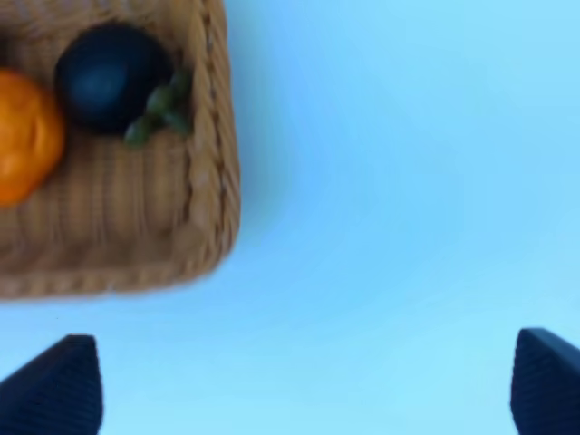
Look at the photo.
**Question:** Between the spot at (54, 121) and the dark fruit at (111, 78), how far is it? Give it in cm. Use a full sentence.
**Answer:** The vector from the dark fruit at (111, 78) to the spot at (54, 121) has a length of 4.1 cm.

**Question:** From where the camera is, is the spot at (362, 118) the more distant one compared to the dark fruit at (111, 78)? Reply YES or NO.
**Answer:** YES.

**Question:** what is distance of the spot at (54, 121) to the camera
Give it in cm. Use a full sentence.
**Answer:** The spot at (54, 121) lies at roughly 30.0 cm from the camera.

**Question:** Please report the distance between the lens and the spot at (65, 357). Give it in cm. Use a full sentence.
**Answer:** In this image, the depth of the spot at (65, 357) is roughly 10.4 cm.

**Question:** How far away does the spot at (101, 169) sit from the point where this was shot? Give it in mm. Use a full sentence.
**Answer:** The spot at (101, 169) has a depth from the camera of 333 mm.

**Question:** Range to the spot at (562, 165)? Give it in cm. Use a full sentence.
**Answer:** The spot at (562, 165) has a depth from the camera of 33.9 cm.

